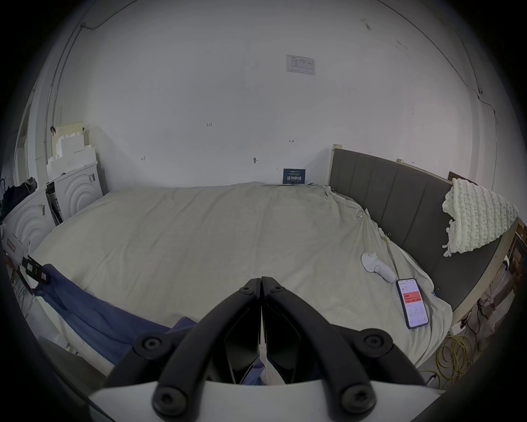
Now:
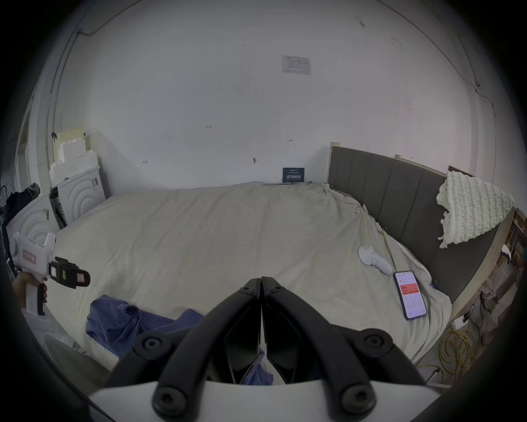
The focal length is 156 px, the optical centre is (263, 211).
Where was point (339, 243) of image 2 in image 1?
[341, 248]
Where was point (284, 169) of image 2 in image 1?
[285, 170]
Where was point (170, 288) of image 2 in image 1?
[165, 292]
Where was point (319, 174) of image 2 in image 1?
[320, 176]
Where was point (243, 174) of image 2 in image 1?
[242, 174]
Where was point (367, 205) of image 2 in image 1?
[369, 210]
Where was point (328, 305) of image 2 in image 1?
[330, 314]
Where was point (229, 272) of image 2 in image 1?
[227, 277]
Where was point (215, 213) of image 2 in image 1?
[214, 213]
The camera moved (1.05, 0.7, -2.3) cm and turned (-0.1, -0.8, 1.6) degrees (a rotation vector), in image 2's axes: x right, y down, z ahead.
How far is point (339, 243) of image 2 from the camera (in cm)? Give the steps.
Same point in image 1: (341, 248)
Lens distortion: too large to triangulate
Estimated depth ≈ 49.1 cm
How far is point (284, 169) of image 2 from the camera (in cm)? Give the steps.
Same point in image 1: (285, 170)
Lens distortion: small
With the camera's turn undone = (285, 170) rotated by (0.1, 0.8, -1.6) degrees = (286, 169)
Disparity in x = 286 - 284 = 2 px, too small to triangulate
Estimated depth ≈ 120.2 cm
